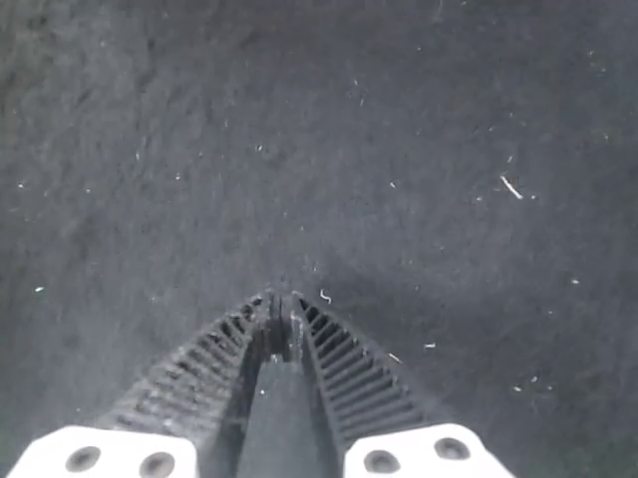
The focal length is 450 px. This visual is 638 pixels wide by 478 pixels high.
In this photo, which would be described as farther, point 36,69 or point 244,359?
point 36,69

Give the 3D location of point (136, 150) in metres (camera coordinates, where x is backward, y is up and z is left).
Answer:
(-0.145, 0.026, 0.057)

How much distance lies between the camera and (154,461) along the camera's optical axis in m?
0.073

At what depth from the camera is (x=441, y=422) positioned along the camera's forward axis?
0.083 m

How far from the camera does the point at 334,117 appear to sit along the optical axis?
14.3cm

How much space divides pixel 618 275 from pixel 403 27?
99 millimetres

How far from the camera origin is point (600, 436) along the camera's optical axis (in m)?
0.131

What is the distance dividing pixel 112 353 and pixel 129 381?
0.010 m

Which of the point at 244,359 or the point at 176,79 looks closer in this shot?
the point at 244,359

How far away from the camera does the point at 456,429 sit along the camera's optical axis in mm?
80

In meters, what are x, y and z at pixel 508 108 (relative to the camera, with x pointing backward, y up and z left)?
(-0.140, 0.038, -0.060)

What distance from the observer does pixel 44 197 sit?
14.6 cm

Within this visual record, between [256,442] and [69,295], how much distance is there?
74 mm

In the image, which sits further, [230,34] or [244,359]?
[230,34]

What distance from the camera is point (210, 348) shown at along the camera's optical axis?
10.1cm

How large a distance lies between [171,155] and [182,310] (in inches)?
1.93

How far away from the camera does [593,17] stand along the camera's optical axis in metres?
0.140

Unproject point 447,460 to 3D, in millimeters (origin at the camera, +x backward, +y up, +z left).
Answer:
(-75, -38, -22)

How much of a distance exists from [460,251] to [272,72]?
0.267 ft

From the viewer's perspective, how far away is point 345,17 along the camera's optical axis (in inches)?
5.71

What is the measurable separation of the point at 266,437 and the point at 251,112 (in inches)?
3.95
